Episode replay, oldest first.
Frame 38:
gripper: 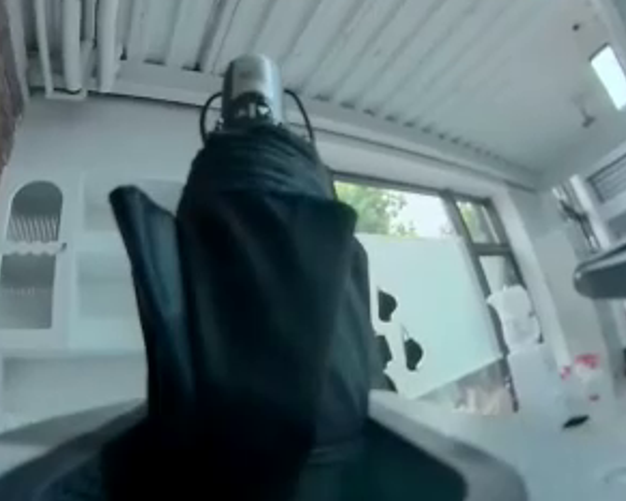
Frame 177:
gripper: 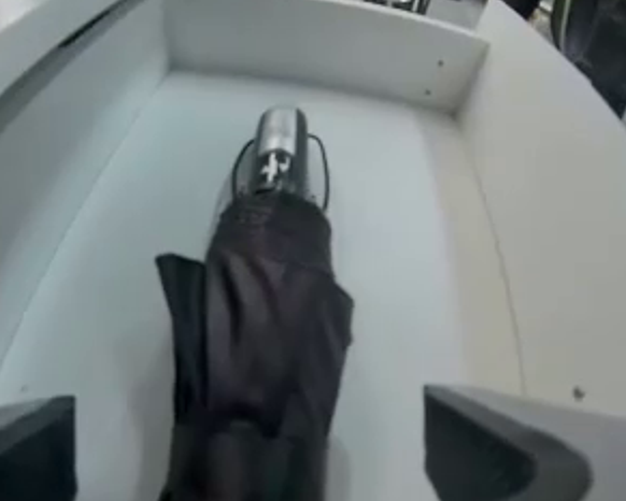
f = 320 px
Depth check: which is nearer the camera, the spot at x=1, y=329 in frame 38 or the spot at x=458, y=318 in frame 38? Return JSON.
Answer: {"result": "spot at x=1, y=329 in frame 38"}
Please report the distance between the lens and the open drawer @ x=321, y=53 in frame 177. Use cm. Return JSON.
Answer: {"result_cm": 25.2}
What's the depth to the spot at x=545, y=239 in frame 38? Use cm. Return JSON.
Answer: {"result_cm": 334.0}
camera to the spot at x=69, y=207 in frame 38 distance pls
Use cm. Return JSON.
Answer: {"result_cm": 86.1}
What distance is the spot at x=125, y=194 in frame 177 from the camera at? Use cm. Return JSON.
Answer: {"result_cm": 18.1}
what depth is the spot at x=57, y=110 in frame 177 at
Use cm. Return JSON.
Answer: {"result_cm": 12.9}
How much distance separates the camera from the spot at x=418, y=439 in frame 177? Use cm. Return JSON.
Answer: {"result_cm": 14.5}
